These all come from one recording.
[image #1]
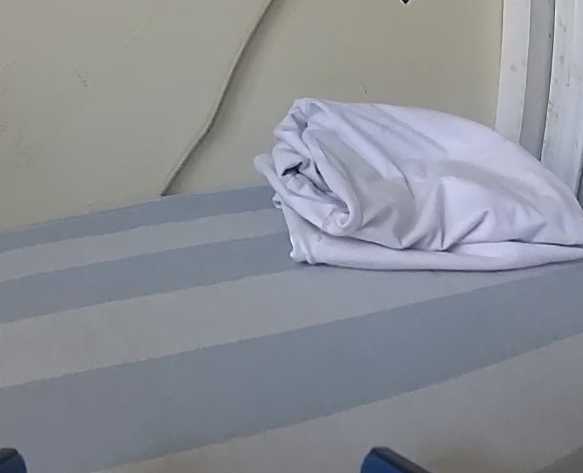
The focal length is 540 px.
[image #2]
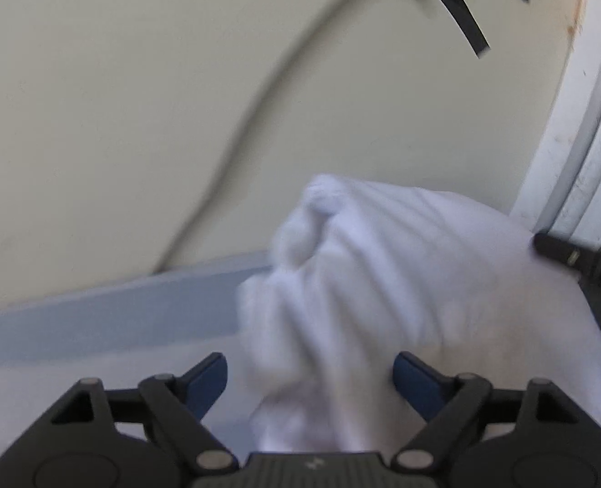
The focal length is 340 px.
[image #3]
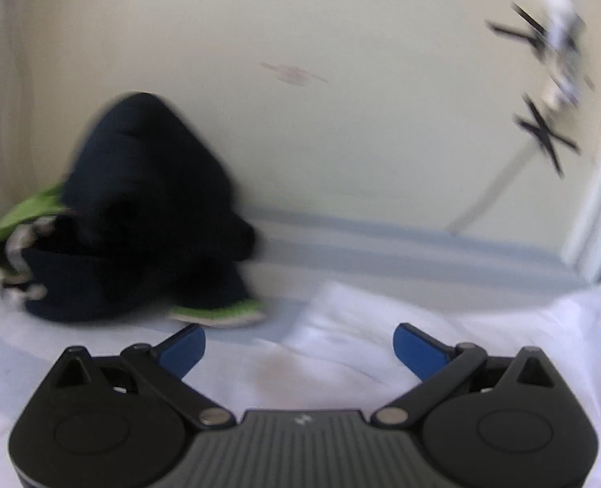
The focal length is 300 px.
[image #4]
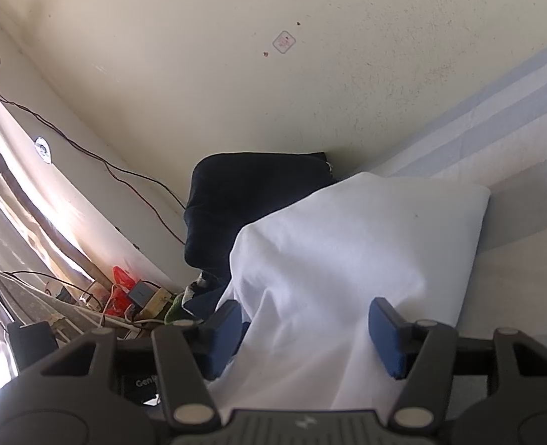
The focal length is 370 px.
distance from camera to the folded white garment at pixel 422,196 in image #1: 34.0cm
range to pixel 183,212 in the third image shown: 29.4cm
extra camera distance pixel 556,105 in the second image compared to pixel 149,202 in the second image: 3.9cm
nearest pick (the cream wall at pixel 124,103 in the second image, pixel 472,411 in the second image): Pixel 472,411 in the second image
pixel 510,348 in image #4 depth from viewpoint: 7.3cm
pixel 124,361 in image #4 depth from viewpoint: 8.8cm
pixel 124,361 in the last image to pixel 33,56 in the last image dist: 110.8cm
